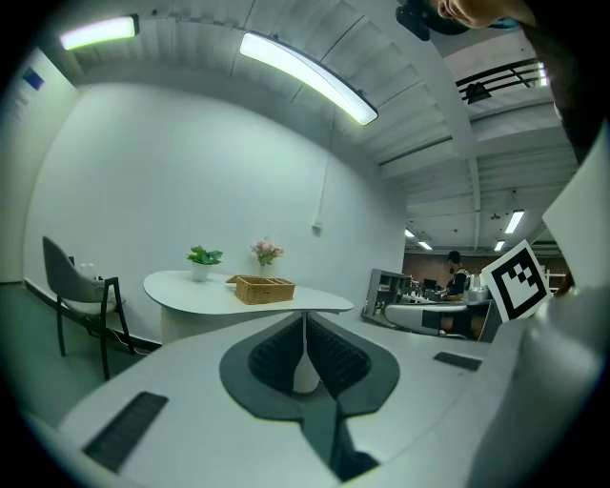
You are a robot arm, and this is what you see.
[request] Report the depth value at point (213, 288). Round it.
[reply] 26 inches
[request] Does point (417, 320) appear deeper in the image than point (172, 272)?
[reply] no
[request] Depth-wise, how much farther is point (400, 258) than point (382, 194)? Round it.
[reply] 12 inches
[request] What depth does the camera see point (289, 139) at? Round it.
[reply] 49 inches
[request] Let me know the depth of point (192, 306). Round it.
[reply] 16 inches
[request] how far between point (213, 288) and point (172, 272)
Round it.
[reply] 12 inches
